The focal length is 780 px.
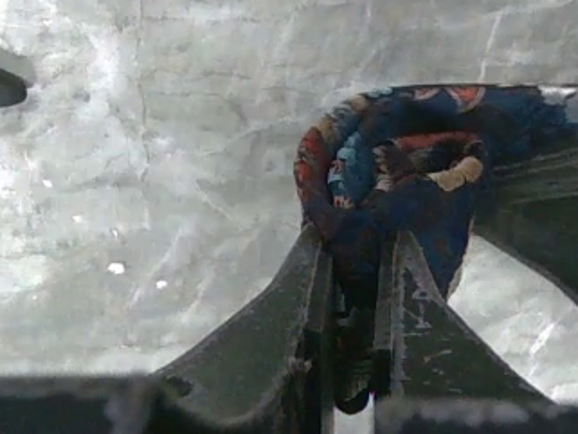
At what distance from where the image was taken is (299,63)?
6.97 inches

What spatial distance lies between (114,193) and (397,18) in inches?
2.99

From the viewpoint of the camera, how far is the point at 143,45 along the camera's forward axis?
171 millimetres

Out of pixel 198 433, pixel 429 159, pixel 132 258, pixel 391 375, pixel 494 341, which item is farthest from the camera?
pixel 494 341

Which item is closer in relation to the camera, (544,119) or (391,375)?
(391,375)

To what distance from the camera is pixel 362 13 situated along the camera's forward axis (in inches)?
6.85

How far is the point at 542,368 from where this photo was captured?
226 mm

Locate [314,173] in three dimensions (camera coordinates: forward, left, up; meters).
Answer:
(0.146, -0.005, 0.008)

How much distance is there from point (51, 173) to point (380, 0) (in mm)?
83

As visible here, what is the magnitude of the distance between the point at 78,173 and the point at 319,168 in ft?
0.20

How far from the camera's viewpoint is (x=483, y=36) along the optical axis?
0.591 ft

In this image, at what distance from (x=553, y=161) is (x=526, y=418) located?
138 millimetres

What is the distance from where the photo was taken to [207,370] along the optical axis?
8.4 centimetres

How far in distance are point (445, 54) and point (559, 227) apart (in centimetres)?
4.9

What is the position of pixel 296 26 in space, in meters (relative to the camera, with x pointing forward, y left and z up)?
(0.173, -0.002, 0.043)

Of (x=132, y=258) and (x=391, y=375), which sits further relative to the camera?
(x=132, y=258)

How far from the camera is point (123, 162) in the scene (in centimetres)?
18.1

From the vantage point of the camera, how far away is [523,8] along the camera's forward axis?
179mm

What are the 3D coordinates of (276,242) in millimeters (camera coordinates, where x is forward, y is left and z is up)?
(196, 2, -6)

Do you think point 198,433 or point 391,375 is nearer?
point 198,433

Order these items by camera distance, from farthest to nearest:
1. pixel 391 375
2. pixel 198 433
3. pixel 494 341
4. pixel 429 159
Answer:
pixel 494 341 > pixel 429 159 > pixel 391 375 > pixel 198 433

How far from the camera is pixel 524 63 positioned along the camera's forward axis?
18.4 centimetres

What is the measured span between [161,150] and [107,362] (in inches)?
2.25
